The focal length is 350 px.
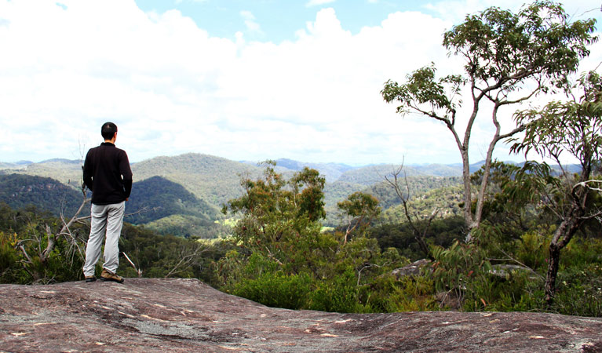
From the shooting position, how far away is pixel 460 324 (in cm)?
257

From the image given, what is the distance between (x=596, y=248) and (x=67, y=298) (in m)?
11.5

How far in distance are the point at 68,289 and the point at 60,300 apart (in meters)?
0.41

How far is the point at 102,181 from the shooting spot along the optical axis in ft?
15.0

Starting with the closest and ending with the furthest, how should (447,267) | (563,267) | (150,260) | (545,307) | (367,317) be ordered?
(367,317) → (545,307) → (447,267) → (563,267) → (150,260)

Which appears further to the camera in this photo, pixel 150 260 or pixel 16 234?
pixel 150 260

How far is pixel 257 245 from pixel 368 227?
7.79 metres

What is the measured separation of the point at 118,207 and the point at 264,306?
236cm

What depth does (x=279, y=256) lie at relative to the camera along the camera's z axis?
14.1 metres

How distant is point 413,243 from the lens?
4294 centimetres

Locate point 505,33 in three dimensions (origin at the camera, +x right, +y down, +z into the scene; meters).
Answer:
(6.88, -4.81, 11.76)

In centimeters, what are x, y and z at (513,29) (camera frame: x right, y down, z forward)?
(716, -495, 1177)

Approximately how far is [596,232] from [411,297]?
11258 millimetres

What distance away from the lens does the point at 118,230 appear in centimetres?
473

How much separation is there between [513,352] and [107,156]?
4.75 metres

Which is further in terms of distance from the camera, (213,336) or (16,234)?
(16,234)

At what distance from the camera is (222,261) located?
1833 cm

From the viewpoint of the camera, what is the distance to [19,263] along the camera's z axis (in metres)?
5.70

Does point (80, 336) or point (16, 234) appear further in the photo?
point (16, 234)

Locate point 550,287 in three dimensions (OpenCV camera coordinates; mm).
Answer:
(3580, 1593, 5020)

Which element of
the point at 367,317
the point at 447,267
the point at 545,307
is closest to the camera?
the point at 367,317

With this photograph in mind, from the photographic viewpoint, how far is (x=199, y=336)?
8.59 ft

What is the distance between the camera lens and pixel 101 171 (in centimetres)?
459
